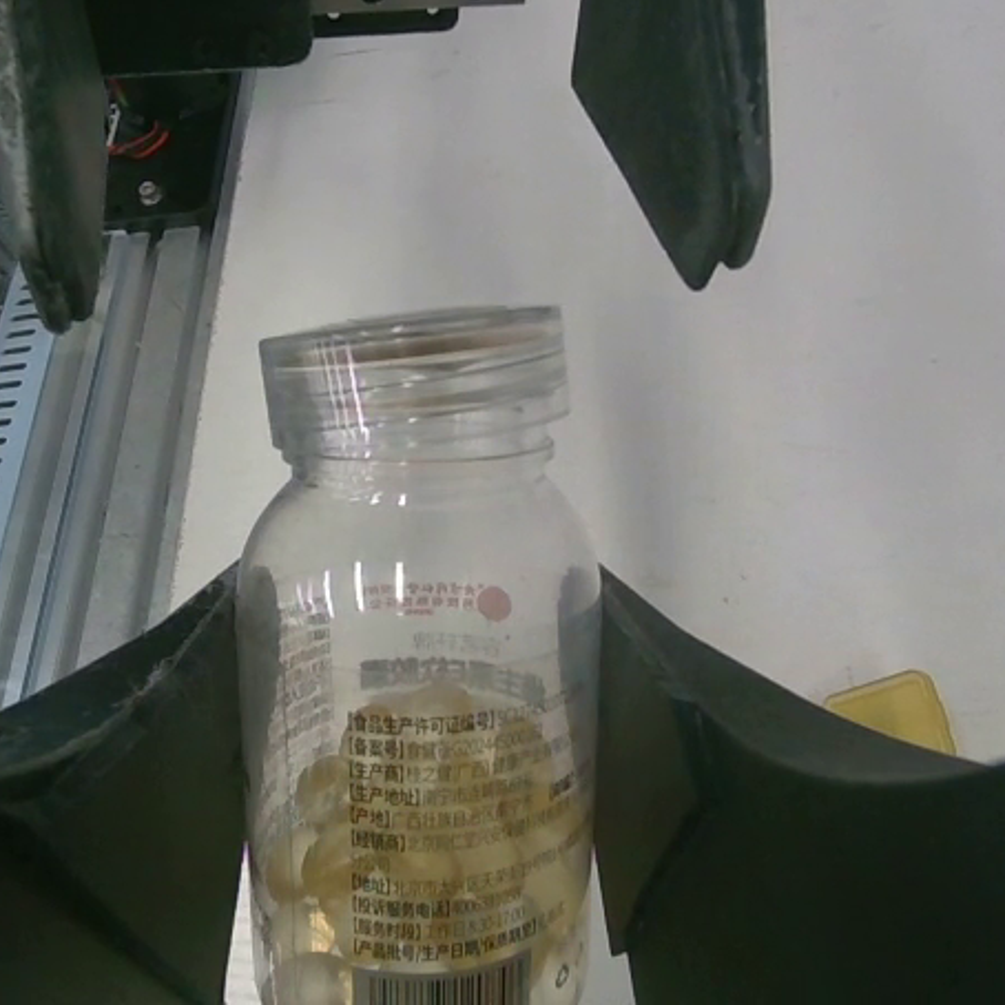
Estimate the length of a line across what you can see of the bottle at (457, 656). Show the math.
Real size ≈ 4.8 cm
Opposite edges: (240, 656), (596, 656)
Apparent size = 596 − 240 = 356 px
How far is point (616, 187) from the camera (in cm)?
43.4
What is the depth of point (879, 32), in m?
0.456
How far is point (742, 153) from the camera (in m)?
0.103
